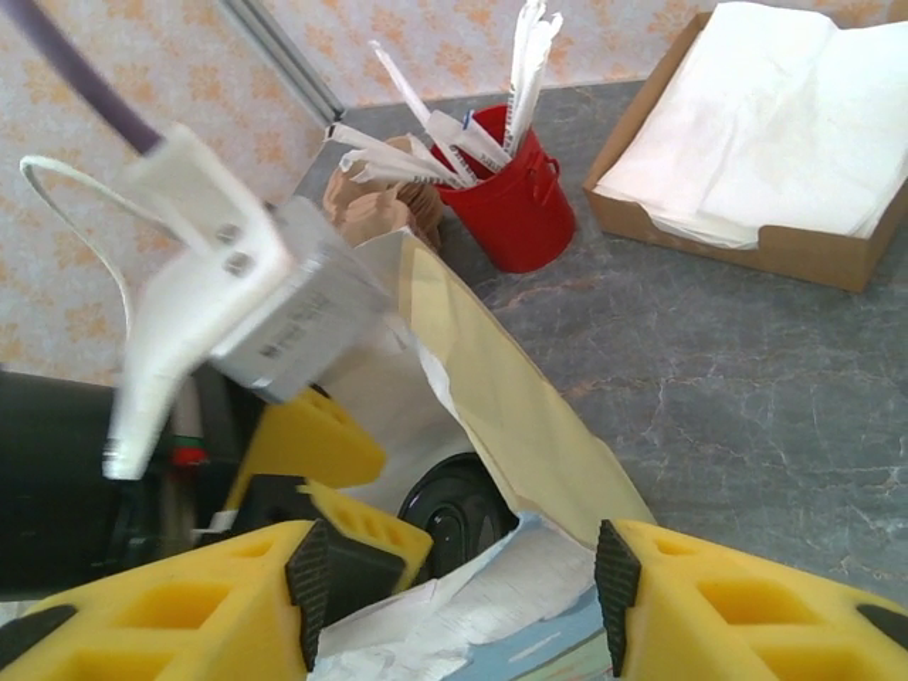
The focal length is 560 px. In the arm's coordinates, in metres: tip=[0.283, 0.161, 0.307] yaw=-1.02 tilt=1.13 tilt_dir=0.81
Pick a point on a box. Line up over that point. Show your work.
Box: at (837, 261)
Going straight down, the gripper lands at: (715, 668)
Gap right in the image ~ 0.132 m
Gap up in the image ~ 0.213 m
Image right, in the arm's axes = (cos(yaw), sin(yaw)) = (cos(-1.02), sin(-1.02)) = (0.523, -0.852)
Image up, in the arm's axes = (-sin(yaw), cos(yaw)) = (0.852, 0.523)
Move = gap right * image right + gap up * image up = 0.132 * (0.523, -0.852) + 0.213 * (0.852, 0.523) = (0.251, -0.001) m
Target = tip + move = (0.283, 0.161) + (0.251, -0.001) = (0.534, 0.160) m
Length of the move = sqrt(0.251**2 + (-0.001)**2) = 0.251 m
Lined up before the move (within 0.02 m)? 0.251 >= 0.02, so no
